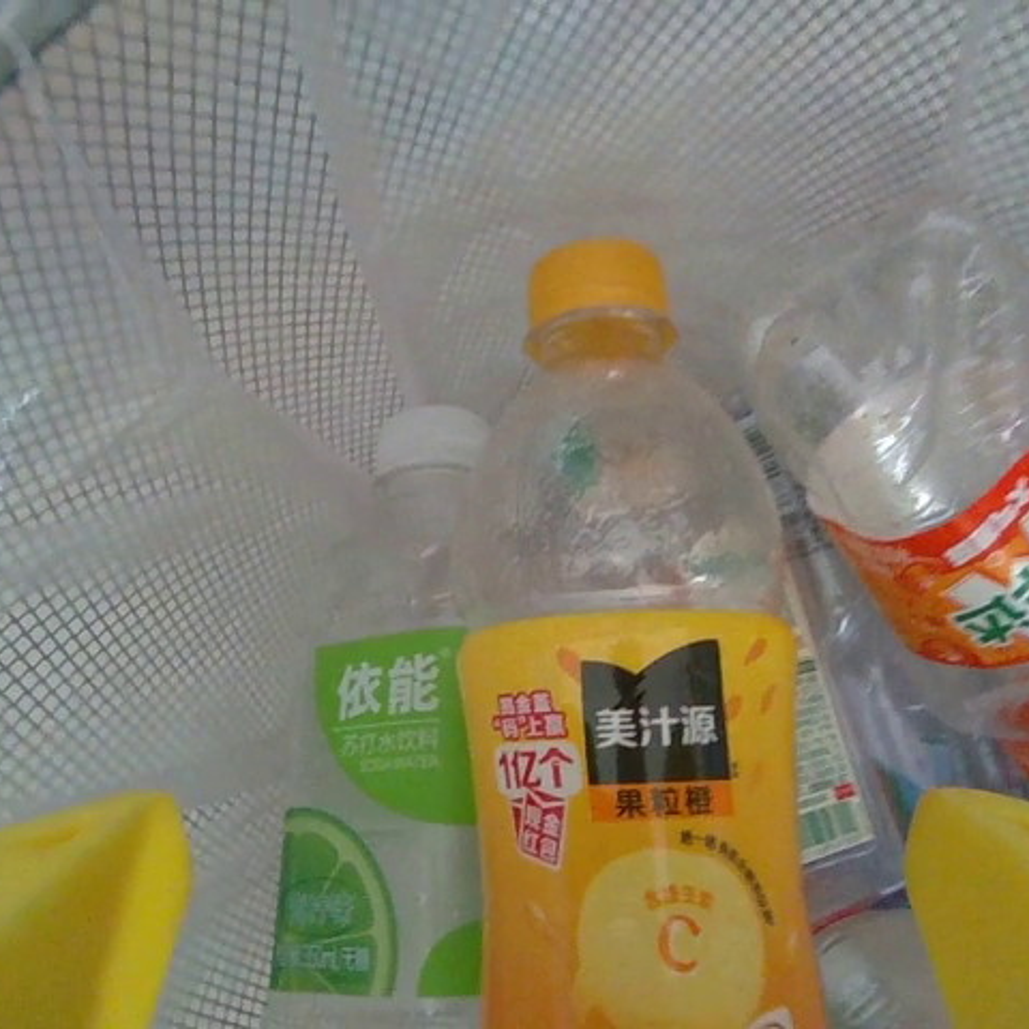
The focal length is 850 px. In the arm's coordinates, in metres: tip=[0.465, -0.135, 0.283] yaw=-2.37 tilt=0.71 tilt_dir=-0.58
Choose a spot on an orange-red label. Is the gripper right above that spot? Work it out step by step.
Orange-red label: at (1010, 579)
Spot straight below the gripper: (586, 805)
Offset right in the image: about 0.079 m
Offset up in the image: about 0.038 m
Image right, in the arm's axes = (cos(yaw), sin(yaw)) = (cos(-2.37), sin(-2.37)) = (-0.717, -0.697)
Image up, in the arm's axes = (-sin(yaw), cos(yaw)) = (0.697, -0.717)
Move = offset right * image right + offset up * image up = 0.079 * (-0.717, -0.697) + 0.038 * (0.697, -0.717) = (-0.030, -0.082) m
Target = tip + move = (0.465, -0.135) + (-0.030, -0.082) = (0.435, -0.217) m
Distance to move = sqrt((-0.030)^2 + (-0.082)^2) = 0.087 m
Lined up (within 0.02 m)? 0.087 >= 0.02, so no
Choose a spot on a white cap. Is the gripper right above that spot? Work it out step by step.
White cap: at (434, 434)
Spot straight below the gripper: (586, 805)
Offset right in the image: about -0.039 m
Offset up in the image: about 0.077 m
Image right, in the arm's axes = (cos(yaw), sin(yaw)) = (cos(-2.37), sin(-2.37)) = (-0.717, -0.697)
Image up, in the arm's axes = (-sin(yaw), cos(yaw)) = (0.697, -0.717)
Move = offset right * image right + offset up * image up = -0.039 * (-0.717, -0.697) + 0.077 * (0.697, -0.717) = (0.082, -0.028) m
Target = tip + move = (0.465, -0.135) + (0.082, -0.028) = (0.547, -0.163) m
Distance to move = sqrt(0.082^2 + (-0.028)^2) = 0.087 m
Lined up (within 0.02 m)? 0.087 >= 0.02, so no
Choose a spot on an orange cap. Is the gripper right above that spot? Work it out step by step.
Orange cap: at (586, 273)
Spot straight below the gripper: (586, 805)
Offset right in the image: about 0.001 m
Offset up in the image: about 0.097 m
Image right, in the arm's axes = (cos(yaw), sin(yaw)) = (cos(-2.37), sin(-2.37)) = (-0.717, -0.697)
Image up, in the arm's axes = (-sin(yaw), cos(yaw)) = (0.697, -0.717)
Move = offset right * image right + offset up * image up = 0.001 * (-0.717, -0.697) + 0.097 * (0.697, -0.717) = (0.067, -0.070) m
Target = tip + move = (0.465, -0.135) + (0.067, -0.070) = (0.532, -0.205) m
Distance to move = sqrt(0.067^2 + (-0.070)^2) = 0.097 m
Lined up (within 0.02 m)? 0.097 >= 0.02, so no
